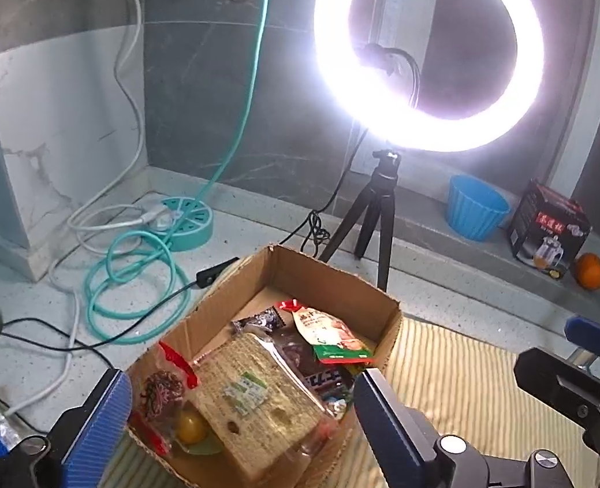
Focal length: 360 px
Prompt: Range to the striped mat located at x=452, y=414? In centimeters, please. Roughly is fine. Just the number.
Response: 33

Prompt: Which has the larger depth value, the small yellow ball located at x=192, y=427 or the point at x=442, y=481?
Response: small yellow ball located at x=192, y=427

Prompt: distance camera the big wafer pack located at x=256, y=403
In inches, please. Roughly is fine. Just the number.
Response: 10

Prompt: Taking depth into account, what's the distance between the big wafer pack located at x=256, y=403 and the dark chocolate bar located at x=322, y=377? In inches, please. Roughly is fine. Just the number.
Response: 3

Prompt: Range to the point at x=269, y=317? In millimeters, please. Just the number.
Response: 370

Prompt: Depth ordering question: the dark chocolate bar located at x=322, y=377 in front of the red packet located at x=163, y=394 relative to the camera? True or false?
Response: False

